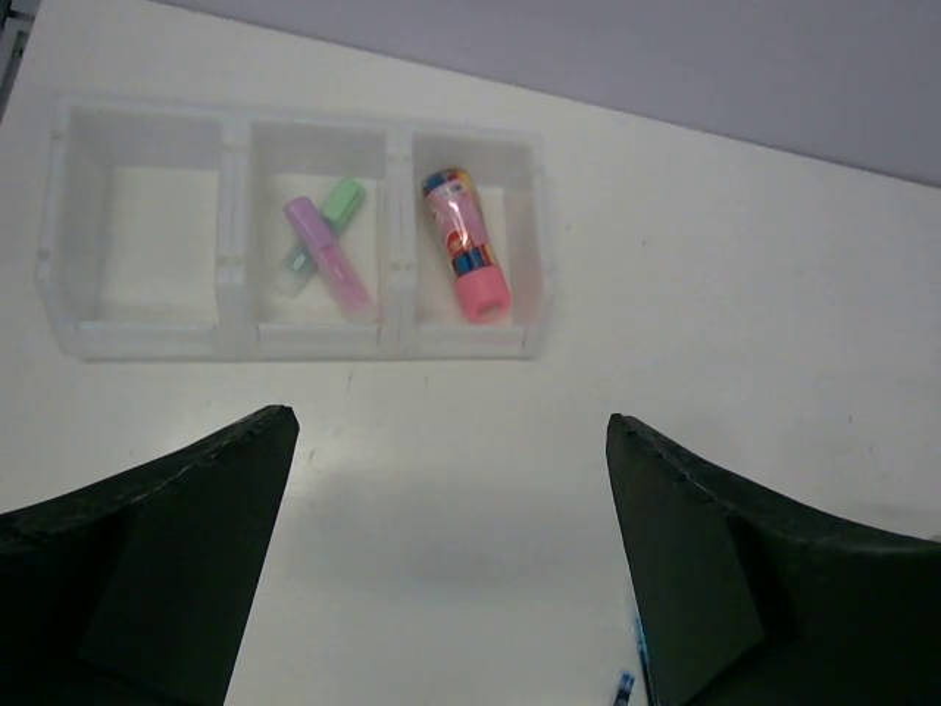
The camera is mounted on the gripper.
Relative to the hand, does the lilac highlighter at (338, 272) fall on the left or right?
left

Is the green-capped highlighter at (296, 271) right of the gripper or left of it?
left

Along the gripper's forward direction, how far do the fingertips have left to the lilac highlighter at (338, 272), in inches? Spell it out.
eleven inches

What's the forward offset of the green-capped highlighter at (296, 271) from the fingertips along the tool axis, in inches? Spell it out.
eleven inches

